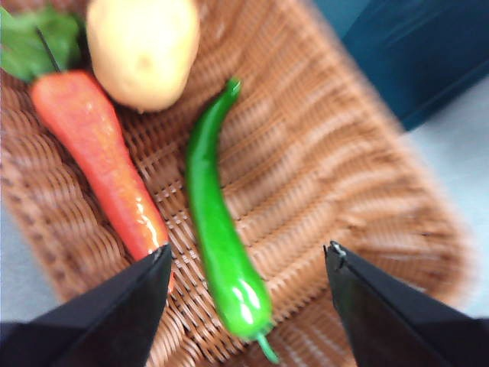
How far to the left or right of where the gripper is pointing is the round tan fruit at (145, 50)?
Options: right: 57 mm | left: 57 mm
left: 57 mm
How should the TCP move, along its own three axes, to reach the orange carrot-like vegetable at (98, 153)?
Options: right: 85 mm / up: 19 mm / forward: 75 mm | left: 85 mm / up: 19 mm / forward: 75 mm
left: 85 mm / up: 19 mm / forward: 75 mm
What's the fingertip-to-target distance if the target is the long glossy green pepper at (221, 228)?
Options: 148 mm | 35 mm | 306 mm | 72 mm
72 mm
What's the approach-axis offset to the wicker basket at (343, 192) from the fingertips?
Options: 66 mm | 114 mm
114 mm
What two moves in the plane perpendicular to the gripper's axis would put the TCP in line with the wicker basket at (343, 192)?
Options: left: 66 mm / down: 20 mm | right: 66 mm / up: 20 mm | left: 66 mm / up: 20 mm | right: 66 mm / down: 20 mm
right: 66 mm / down: 20 mm
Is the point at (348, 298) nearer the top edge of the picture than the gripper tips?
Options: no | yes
no
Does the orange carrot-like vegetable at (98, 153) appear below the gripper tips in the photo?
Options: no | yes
no
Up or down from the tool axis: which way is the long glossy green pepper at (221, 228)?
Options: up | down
down
